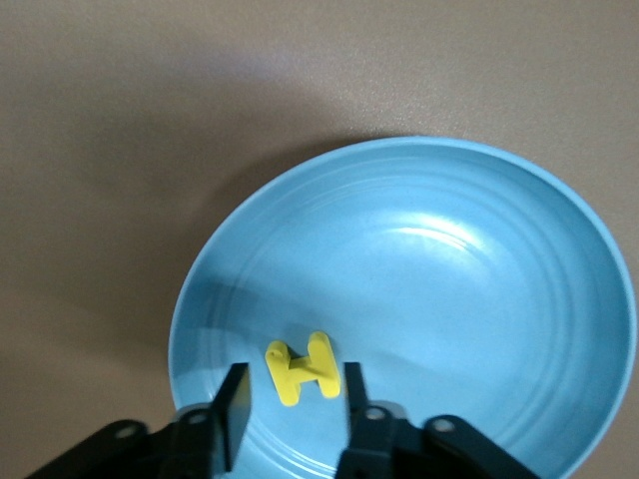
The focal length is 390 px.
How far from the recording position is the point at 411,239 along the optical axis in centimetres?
16.8

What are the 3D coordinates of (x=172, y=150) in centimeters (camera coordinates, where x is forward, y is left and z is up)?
(15.9, 6.2, 3.7)

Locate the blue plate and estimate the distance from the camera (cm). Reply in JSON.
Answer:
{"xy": [449, 280], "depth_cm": 17.3}

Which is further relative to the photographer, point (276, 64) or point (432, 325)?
point (432, 325)

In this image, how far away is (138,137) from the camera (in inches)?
6.18

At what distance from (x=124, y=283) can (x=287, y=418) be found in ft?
0.33

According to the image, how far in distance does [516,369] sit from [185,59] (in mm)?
201

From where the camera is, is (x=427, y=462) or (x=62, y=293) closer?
(x=427, y=462)

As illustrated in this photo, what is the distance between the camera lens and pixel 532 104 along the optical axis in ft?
0.52

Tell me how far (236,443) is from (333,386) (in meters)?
0.06

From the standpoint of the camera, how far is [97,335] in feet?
0.59

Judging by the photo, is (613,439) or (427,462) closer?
(427,462)

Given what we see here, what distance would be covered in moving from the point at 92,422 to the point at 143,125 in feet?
0.49

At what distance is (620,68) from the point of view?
15.5 centimetres

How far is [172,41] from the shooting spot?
14.8 cm

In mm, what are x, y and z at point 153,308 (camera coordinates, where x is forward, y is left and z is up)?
(177, 78, -31)

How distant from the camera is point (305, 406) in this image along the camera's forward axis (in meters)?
0.19

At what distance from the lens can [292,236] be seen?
0.539 feet
